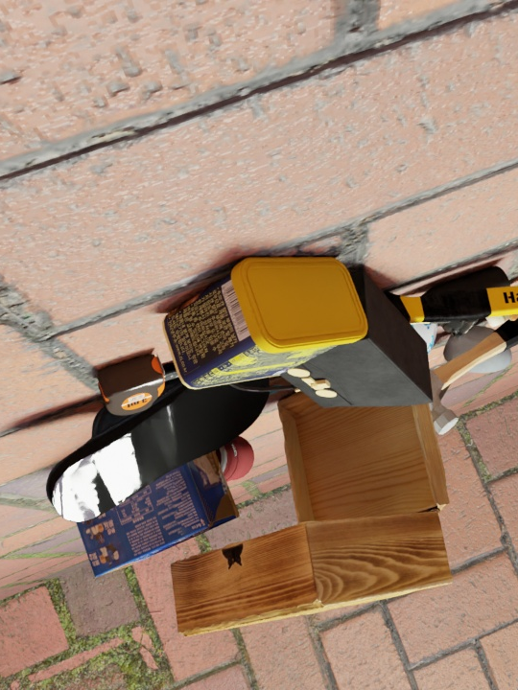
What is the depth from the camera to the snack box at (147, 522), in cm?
111.1
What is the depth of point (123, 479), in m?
1.187
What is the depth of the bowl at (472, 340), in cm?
135.2
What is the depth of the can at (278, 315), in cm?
73.0
